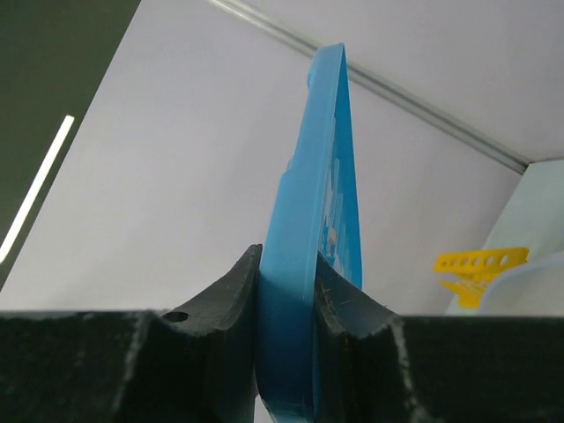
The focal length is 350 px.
What's the distance from my viewpoint to pixel (33, 53)? (Unit: millimeters) No need to be exact. Digits only.
1030
Which is nearest the camera out of pixel (100, 180) and pixel (427, 322)?
pixel (427, 322)
For pixel (411, 138) and pixel (317, 239), whose distance to the camera is larger?
pixel (411, 138)
Please tell me the depth of pixel (132, 48) as seen from the camera. (Unit: millimeters) No need to be exact. Digits only.
786
From where this photo was taken, how far away is pixel (310, 194)? (Unit: millimeters) No need to be exact. Digits only.
126
